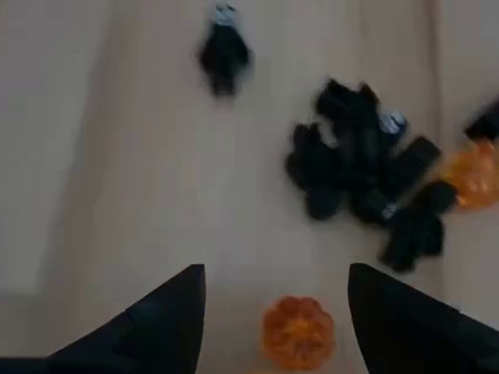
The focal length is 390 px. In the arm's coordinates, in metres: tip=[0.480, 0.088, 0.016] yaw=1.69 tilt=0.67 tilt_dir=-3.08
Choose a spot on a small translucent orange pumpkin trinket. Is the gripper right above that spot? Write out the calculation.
Small translucent orange pumpkin trinket: at (299, 332)
Spot straight below the gripper: (262, 289)
Error right in the image ≈ 0.009 m
Error up in the image ≈ -0.013 m
Image right, in the arm's axes = (cos(yaw), sin(yaw)) = (cos(1.69), sin(1.69)) = (-0.119, 0.993)
Image up, in the arm's axes = (-sin(yaw), cos(yaw)) = (-0.993, -0.119)
Move = error right × image right + error up × image up = 0.009 × (-0.119, 0.993) + (-0.013) × (-0.993, -0.119) = (0.012, 0.010) m
New position = tip + move = (0.480, 0.088) + (0.012, 0.010) = (0.492, 0.098) m
Distance to move = √(0.012² + 0.010²) = 0.016 m
Lined up (within 0.02 m)? 0.016 < 0.02, so yes
